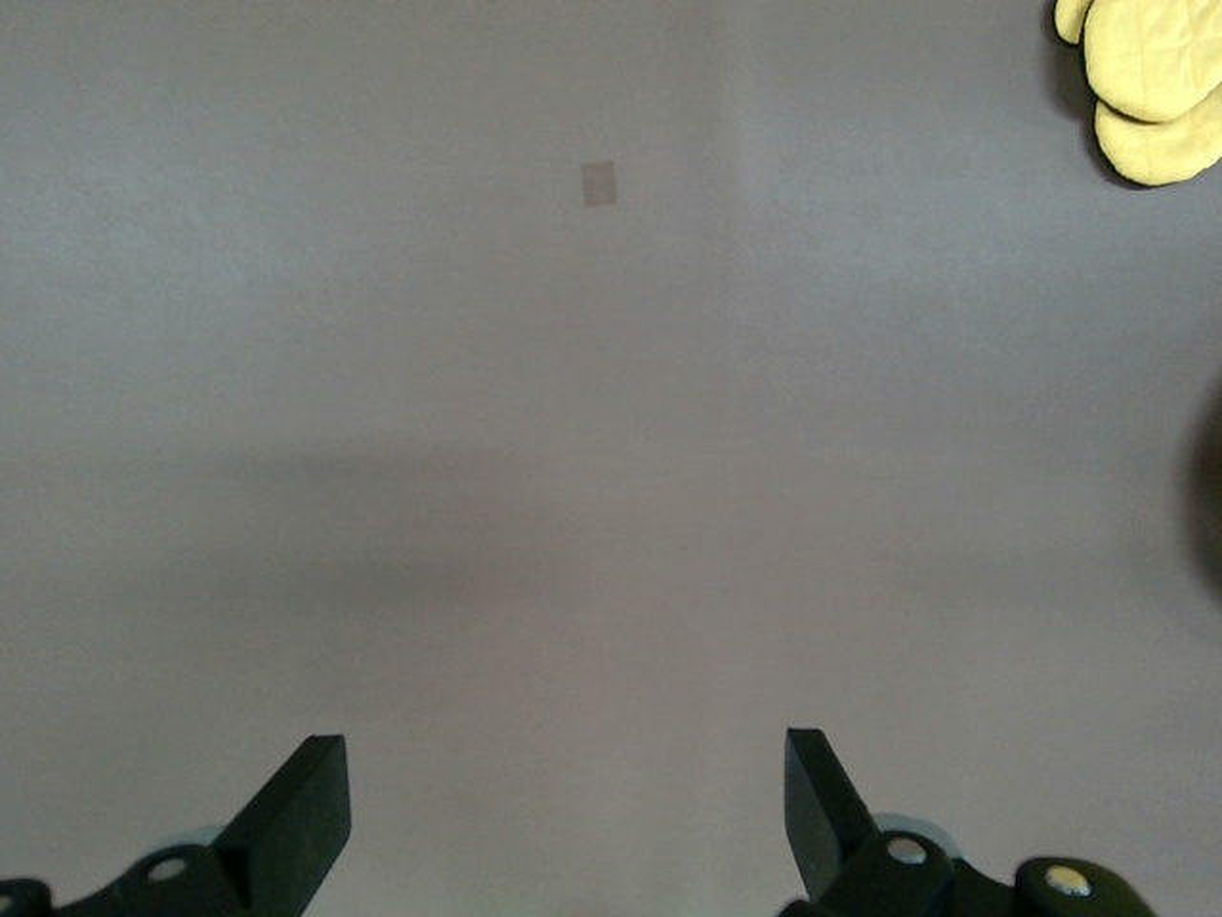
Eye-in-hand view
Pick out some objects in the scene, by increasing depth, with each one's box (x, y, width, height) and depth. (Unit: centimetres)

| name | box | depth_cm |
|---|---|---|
| yellow quilted oven mitt | [1083, 0, 139, 122] | 49.6 |
| yellow quilted oven mitt | [1096, 86, 126, 99] | 51.6 |

